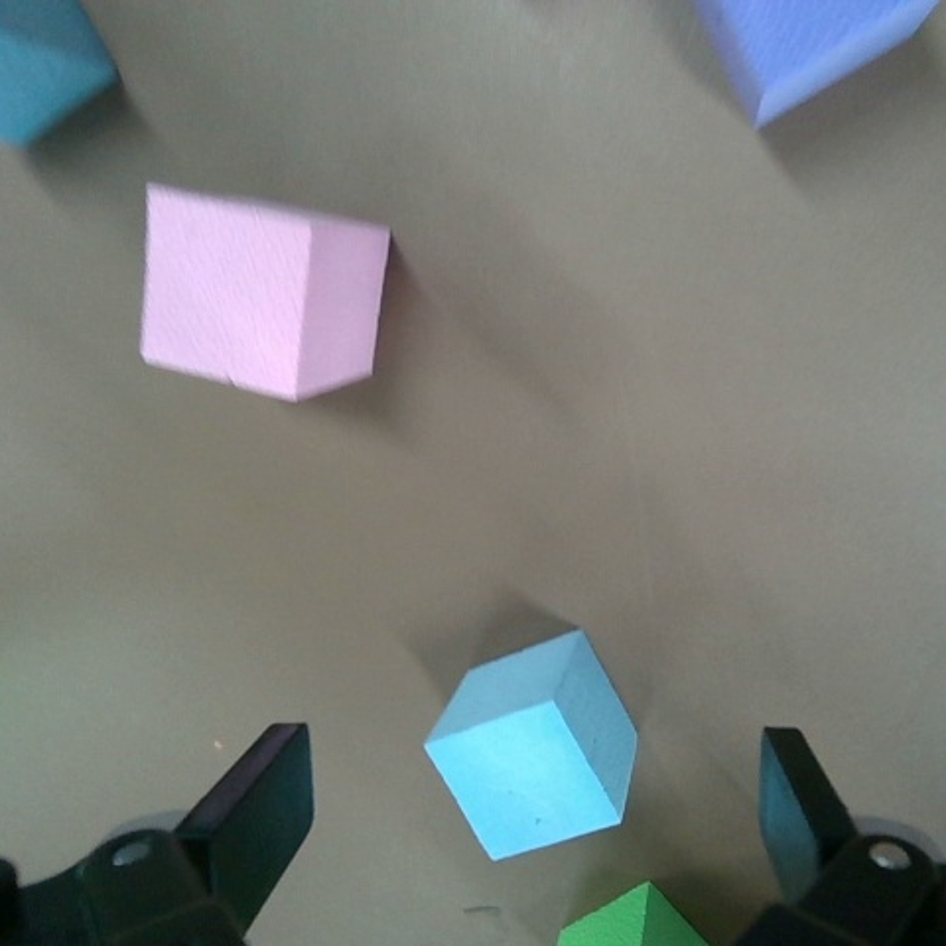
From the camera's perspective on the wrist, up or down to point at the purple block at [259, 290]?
Up.
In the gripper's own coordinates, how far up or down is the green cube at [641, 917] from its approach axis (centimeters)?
Down 15.8 centimeters.
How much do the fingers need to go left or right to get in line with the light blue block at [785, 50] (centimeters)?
Right 6.8 centimeters.
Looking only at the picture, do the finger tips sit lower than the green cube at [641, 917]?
No.
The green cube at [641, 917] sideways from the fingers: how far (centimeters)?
Right 3.7 centimeters.
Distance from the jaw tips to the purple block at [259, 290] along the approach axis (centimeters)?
About 10.6 centimeters.
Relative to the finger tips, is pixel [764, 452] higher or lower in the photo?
Higher.
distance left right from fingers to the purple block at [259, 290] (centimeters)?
Left 10.1 centimeters.
